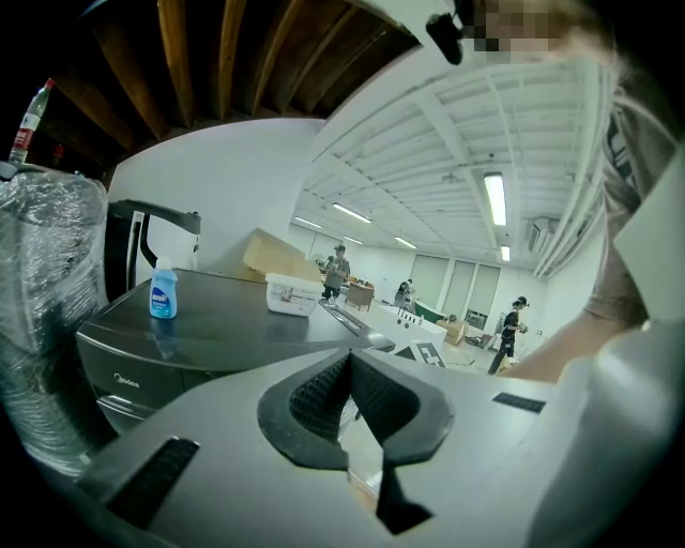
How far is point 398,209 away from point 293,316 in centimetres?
360.3

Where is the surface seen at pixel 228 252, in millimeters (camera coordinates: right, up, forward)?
(-1080, 181, 1294)

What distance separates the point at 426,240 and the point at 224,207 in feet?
16.30

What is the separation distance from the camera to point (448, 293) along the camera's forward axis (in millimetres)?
4403

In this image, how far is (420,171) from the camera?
2018 millimetres

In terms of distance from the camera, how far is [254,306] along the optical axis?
40.8cm

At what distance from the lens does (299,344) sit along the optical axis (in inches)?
11.87

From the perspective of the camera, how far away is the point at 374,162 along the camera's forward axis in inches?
84.98

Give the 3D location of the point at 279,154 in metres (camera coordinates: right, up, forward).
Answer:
(-0.669, 1.198, 1.366)

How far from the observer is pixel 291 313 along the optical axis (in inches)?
16.95

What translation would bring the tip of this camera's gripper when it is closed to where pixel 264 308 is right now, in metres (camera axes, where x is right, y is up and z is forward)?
(-0.235, -0.052, 0.311)

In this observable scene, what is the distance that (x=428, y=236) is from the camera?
4307 mm

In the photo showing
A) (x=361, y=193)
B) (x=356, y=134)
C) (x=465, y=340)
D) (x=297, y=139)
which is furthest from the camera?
(x=465, y=340)

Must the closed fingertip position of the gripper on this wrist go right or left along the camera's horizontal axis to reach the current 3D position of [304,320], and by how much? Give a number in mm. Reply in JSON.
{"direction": "left", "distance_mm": 120}

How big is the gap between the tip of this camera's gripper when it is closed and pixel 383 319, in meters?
3.62

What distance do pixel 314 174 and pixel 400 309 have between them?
345.8 centimetres

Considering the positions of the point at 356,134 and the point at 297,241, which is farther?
the point at 297,241

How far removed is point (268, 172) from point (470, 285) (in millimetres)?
5474

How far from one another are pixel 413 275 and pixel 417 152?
374.9 centimetres

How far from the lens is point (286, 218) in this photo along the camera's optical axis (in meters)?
1.80

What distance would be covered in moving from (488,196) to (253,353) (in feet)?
10.06

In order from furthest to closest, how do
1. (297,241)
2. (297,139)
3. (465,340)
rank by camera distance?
1. (297,241)
2. (465,340)
3. (297,139)

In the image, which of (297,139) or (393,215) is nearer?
(297,139)

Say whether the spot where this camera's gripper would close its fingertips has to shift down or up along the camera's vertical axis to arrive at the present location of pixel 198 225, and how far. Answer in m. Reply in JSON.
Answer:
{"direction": "up", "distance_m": 0.381}

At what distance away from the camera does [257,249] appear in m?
0.92

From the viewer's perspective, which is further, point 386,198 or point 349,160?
point 386,198

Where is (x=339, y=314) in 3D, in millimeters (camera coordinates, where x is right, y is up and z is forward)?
(-55, -420, 1553)
